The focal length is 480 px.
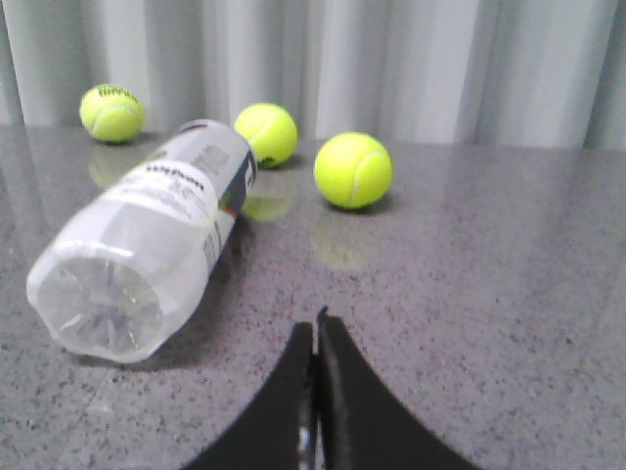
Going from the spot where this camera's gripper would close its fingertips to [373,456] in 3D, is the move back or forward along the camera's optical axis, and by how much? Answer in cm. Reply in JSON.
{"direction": "back", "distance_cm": 5.4}

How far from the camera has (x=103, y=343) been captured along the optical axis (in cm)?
22.4

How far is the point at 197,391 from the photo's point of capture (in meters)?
0.222

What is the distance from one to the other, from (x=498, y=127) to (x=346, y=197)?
370mm

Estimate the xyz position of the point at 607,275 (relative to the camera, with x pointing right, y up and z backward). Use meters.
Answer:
(0.209, -0.036, -0.341)

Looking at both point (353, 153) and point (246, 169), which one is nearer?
point (246, 169)

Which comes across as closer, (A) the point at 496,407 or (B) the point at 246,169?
(A) the point at 496,407

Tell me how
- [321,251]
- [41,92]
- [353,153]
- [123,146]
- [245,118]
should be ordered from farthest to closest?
[41,92], [123,146], [245,118], [353,153], [321,251]

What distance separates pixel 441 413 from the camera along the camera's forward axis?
21.6 cm

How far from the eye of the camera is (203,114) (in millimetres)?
676

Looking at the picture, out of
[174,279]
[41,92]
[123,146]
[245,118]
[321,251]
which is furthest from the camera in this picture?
[41,92]

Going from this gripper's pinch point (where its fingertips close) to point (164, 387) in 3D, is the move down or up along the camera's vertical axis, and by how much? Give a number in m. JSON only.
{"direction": "down", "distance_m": 0.043}

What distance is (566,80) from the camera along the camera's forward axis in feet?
2.047

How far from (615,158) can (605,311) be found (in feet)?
1.414

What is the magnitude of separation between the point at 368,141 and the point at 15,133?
1.487 feet

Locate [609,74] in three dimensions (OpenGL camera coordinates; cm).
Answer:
(39.7, 19.7, -64.2)

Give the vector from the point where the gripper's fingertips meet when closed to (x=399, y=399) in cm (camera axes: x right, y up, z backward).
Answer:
(3.8, -4.9, -10.7)

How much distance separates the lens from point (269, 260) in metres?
0.333

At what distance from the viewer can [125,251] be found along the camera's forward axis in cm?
20.9

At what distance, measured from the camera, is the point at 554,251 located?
371mm

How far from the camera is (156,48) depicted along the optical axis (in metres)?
0.600

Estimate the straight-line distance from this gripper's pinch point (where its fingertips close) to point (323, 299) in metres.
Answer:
0.178

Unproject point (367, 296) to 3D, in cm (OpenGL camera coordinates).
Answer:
(3.6, -4.5, -30.0)

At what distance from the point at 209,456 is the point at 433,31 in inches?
24.62

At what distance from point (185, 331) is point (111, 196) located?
8.1cm

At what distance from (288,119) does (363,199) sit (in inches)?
6.07
